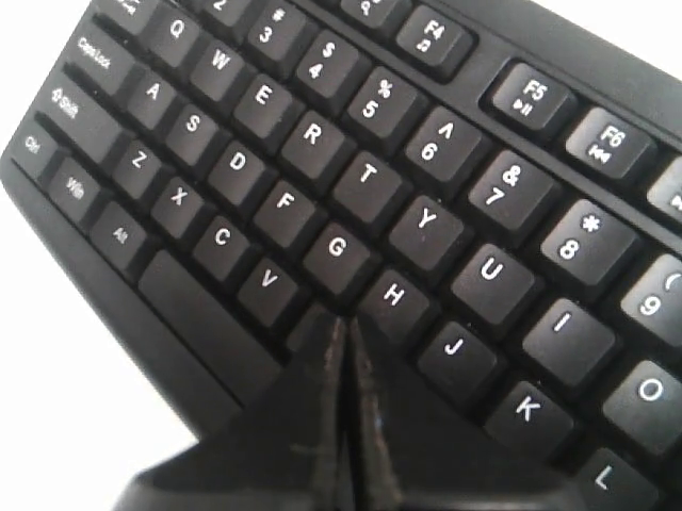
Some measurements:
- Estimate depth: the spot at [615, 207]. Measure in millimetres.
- 114 mm or so.
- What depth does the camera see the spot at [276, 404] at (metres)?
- It's about 0.077 m away.
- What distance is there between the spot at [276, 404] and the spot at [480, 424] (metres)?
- Just about 0.060 m.
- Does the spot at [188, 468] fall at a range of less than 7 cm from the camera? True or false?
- true
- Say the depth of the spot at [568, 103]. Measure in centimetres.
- The camera is 11.7 cm from the spot at [568, 103].
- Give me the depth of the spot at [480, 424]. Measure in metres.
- It's roughly 0.118 m from the lens.
